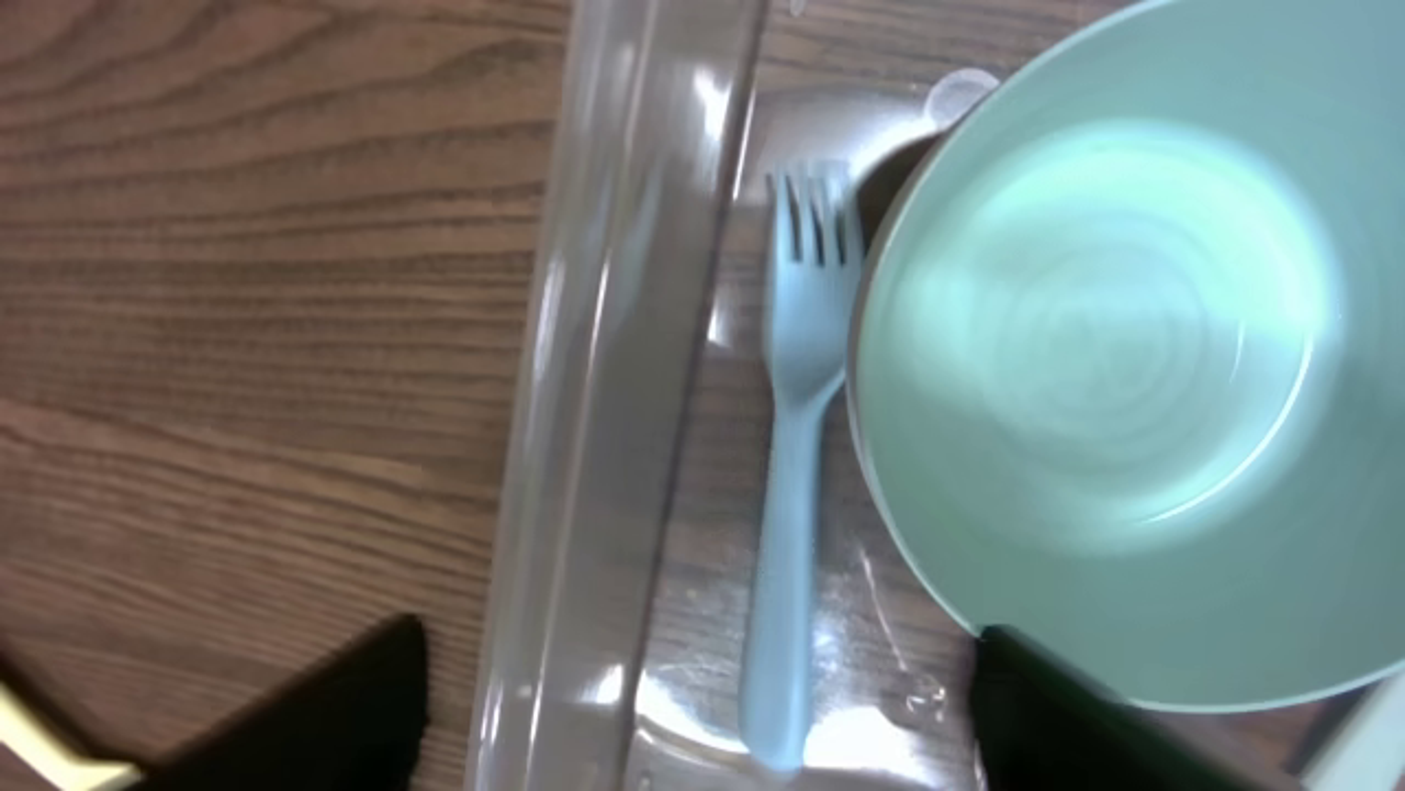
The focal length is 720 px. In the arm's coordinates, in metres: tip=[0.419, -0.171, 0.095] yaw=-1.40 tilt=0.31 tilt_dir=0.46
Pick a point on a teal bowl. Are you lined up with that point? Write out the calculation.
Teal bowl: pixel (1129, 339)
Going straight down, the gripper lands at: (735, 467)
Offset right in the image ≈ 0.089 m
Offset up in the image ≈ 0.037 m
Image right, in the arm's axes = (cos(yaw), sin(yaw)) = (cos(-1.40), sin(-1.40)) = (0.170, -0.985)
Image up, in the arm's axes = (-sin(yaw), cos(yaw)) = (0.985, 0.170)
Move = offset right × image right + offset up × image up = 0.089 × (0.170, -0.985) + 0.037 × (0.985, 0.170) = (0.052, -0.081) m
New position = tip + move = (0.419, -0.171) + (0.052, -0.081) = (0.471, -0.252) m
Distance to move = √(0.052² + (-0.081)²) = 0.096 m
Lined up (within 0.02 m)? 0.096 ≥ 0.02, so no
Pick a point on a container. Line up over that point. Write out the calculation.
Container: pixel (725, 88)
Going straight down, the gripper lands at: (735, 467)
Offset right in the image ≈ -0.005 m
Offset up in the image ≈ 0.096 m
Image right, in the arm's axes = (cos(yaw), sin(yaw)) = (cos(-1.40), sin(-1.40)) = (0.170, -0.985)
Image up, in the arm's axes = (-sin(yaw), cos(yaw)) = (0.985, 0.170)
Move = offset right × image right + offset up × image up = -0.005 × (0.170, -0.985) + 0.096 × (0.985, 0.170) = (0.094, 0.021) m
New position = tip + move = (0.419, -0.171) + (0.094, 0.021) = (0.513, -0.150) m
Distance to move = √(0.094² + 0.021²) = 0.096 m
Lined up already (within 0.02 m)? 0.096 ≥ 0.02, so no
